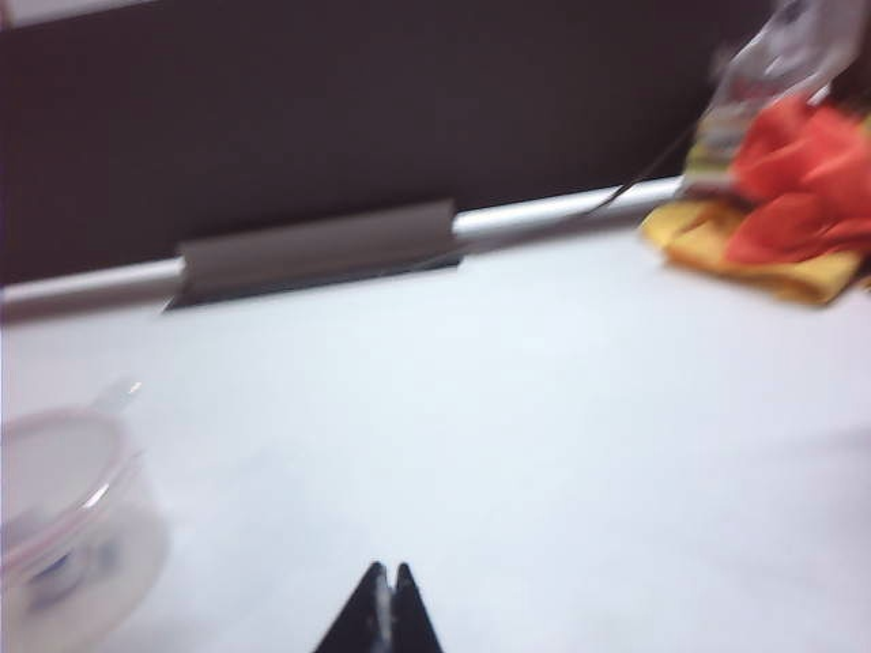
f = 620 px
The approach depth from the fingertips to the round box @ <61, 532> is about 15 cm.
Compared with the fingertips, the round box @ <61, 532> sits off to the side by 19 cm to the left.
